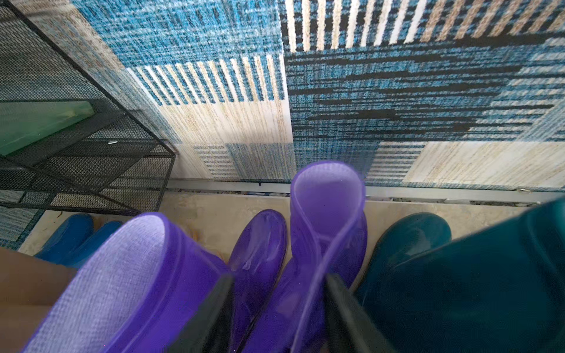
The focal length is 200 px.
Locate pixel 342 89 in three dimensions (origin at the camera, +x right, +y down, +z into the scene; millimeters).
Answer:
(82, -103, 256)

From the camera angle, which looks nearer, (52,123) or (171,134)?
(52,123)

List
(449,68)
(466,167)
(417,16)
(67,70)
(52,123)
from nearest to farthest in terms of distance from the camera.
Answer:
(417,16), (449,68), (52,123), (67,70), (466,167)

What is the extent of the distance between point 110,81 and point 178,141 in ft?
0.419

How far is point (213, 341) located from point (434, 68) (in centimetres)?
29.9

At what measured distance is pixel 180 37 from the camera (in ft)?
0.740

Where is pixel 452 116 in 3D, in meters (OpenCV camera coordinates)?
(0.235, -0.074, 0.269)

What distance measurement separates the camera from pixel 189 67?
10.05 inches

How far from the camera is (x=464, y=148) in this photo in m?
0.312

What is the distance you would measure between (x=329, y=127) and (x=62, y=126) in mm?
363

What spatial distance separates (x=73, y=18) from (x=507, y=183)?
68.2 cm

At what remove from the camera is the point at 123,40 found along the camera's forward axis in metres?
0.235

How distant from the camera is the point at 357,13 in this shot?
189 mm

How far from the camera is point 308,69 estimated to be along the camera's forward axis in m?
0.240

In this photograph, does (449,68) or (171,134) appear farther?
(171,134)

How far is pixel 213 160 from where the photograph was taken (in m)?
0.415

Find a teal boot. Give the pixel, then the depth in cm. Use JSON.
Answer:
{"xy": [412, 244], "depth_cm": 29.2}

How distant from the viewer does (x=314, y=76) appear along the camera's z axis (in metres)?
0.246
